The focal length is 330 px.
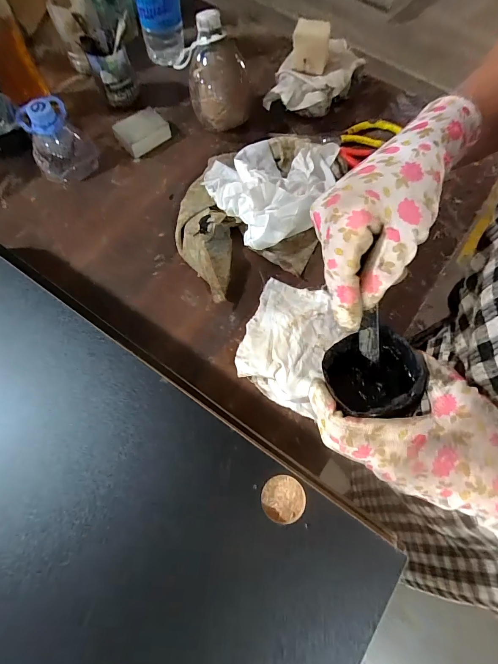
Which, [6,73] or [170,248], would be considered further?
[6,73]

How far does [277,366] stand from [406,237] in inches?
7.36

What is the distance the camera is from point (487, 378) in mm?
240

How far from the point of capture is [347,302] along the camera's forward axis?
0.219 metres

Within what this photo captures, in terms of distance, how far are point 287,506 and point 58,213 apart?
18.23 inches

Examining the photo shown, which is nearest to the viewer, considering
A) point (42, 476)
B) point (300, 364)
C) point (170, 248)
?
point (300, 364)

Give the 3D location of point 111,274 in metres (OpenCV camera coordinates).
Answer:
(-0.177, -0.074, 0.430)

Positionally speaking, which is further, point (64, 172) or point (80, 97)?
point (80, 97)

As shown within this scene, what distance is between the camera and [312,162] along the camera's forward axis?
44.2 centimetres

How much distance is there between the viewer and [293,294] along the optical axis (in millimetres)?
421

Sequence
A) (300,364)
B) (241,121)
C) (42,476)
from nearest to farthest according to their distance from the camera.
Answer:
(300,364) → (241,121) → (42,476)

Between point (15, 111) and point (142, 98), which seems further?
point (142, 98)

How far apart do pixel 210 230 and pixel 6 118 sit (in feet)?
1.063

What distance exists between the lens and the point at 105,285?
0.424 metres

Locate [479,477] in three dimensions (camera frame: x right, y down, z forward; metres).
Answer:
(0.127, 0.080, 0.184)

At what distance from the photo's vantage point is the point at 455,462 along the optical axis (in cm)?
18.8

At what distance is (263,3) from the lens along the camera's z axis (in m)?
0.800

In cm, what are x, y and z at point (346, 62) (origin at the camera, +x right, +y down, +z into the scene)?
(14.3, -39.6, 49.1)

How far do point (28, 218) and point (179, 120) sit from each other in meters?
0.275

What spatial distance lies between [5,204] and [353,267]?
50.3 centimetres

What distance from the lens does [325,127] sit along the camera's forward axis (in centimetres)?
53.1

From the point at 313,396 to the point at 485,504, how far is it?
0.114 m

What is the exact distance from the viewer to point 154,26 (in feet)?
1.703
